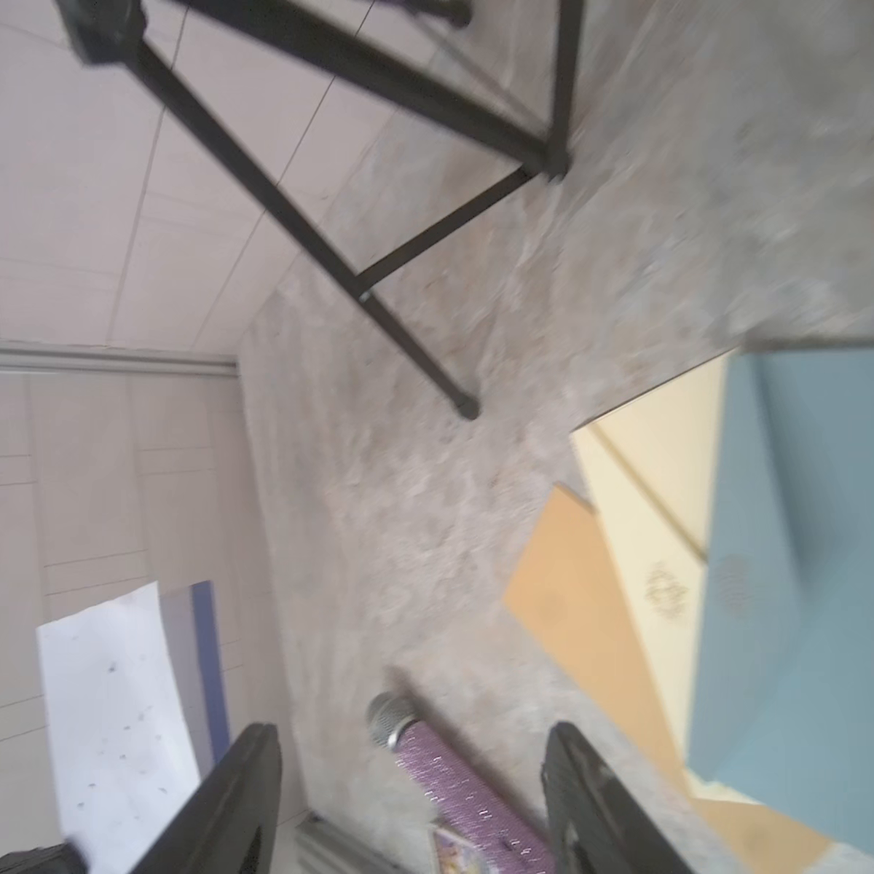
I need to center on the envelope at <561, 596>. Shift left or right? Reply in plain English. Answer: Right, no doubt.
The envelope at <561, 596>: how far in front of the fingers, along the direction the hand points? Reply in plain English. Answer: Estimated 22.5 cm.
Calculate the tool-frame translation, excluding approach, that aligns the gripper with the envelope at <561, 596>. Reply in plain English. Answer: Shift 11.5 cm to the right and 15.9 cm down.
